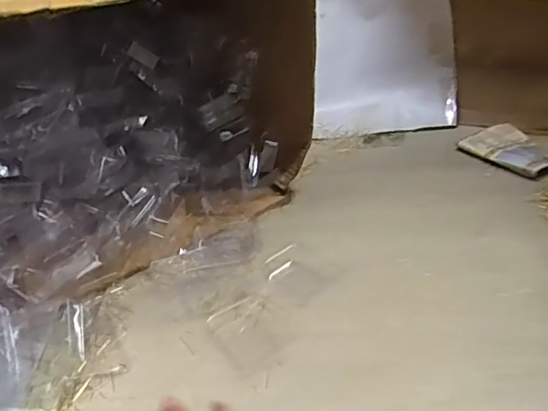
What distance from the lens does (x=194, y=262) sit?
66.7 centimetres

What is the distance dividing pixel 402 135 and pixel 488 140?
0.15 m

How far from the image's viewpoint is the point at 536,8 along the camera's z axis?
899 mm

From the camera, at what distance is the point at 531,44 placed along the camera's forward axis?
0.94 metres

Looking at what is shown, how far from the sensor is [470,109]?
1.05 m

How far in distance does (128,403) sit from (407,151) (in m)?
0.63

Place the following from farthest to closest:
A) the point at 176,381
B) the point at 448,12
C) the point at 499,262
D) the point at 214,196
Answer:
the point at 448,12
the point at 214,196
the point at 499,262
the point at 176,381

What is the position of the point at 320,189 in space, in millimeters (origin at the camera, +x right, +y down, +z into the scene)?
(74, -26, 835)

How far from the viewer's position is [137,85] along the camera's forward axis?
2.328 feet

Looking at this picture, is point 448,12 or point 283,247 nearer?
point 283,247

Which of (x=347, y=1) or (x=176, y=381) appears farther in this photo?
(x=347, y=1)

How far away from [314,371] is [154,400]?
0.529 ft

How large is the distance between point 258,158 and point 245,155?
20 millimetres

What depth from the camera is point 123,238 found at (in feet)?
2.23

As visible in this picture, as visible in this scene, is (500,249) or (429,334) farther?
(500,249)

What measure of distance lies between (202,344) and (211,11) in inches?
18.86

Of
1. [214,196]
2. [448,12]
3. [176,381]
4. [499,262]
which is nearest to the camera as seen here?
[176,381]

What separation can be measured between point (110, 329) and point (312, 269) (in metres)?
0.25

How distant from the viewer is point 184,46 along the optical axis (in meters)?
0.79

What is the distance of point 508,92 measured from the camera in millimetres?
999

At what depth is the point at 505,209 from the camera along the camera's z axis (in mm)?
769

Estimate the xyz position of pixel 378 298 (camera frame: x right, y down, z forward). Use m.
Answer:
(0.125, 0.111, 0.616)

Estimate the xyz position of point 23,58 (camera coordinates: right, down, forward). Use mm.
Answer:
(-325, -191, 688)
